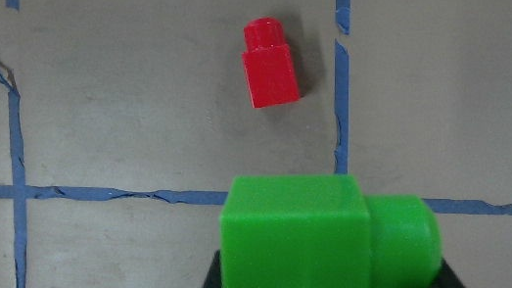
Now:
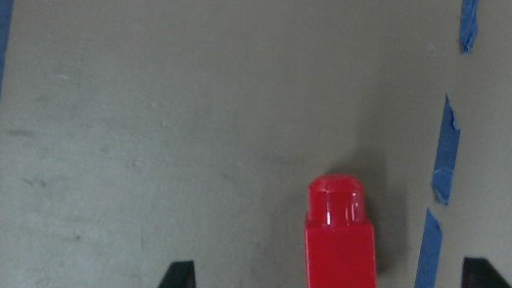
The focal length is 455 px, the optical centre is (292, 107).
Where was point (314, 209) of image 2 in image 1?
[247, 42]
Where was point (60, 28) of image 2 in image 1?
out of view
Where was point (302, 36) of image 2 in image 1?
out of view
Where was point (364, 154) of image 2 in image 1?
[284, 6]
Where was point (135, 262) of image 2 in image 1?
[133, 110]
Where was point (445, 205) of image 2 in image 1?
[348, 34]
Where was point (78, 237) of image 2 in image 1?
[90, 99]
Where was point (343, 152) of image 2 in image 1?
[268, 7]
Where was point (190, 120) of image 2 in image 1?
[156, 1]
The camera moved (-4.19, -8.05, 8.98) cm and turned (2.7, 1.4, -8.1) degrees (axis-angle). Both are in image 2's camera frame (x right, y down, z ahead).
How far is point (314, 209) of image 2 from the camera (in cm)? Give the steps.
In image 1: (247, 42)
Lens distortion: small
Without the rotation = (247, 42) rotated by (-2.7, -1.4, 8.1) degrees = (244, 57)
Shift in y = 57 - 209 = -152 px
Pixels from centre = 57 - 107 = -50 px
Depth = (focal length * move down - pixels from centre * move ahead) / shift = (455 * (-8.05) - (-50) * 8.98) / (-152) = (-3662.75 - (-449)) / (-152) = -3213.75 / (-152) = 21.1 cm
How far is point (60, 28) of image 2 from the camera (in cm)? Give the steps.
In image 1: out of view, so can't triangulate
Depth by eye: about 23.5 cm
